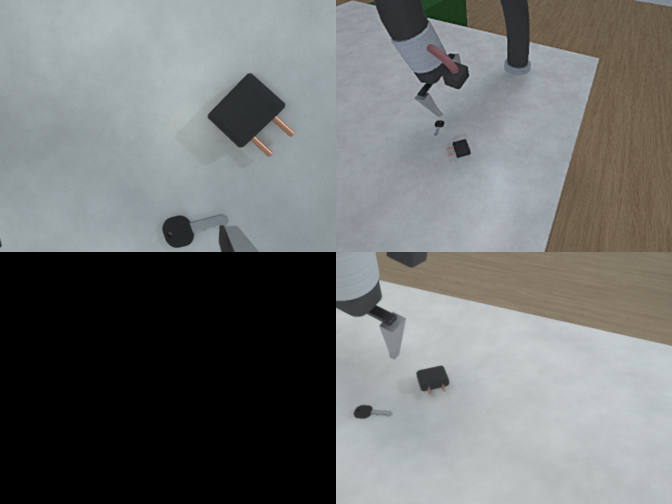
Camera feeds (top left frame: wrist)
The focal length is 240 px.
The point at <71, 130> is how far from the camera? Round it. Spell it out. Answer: Twenty-one centimetres
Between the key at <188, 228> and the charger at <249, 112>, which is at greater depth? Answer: The key
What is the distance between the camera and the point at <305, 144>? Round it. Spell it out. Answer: Seventeen centimetres
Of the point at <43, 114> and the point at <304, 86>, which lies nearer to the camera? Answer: The point at <304, 86>
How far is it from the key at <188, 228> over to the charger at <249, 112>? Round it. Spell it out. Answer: Ten centimetres
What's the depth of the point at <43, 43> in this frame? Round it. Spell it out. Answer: Twenty-one centimetres
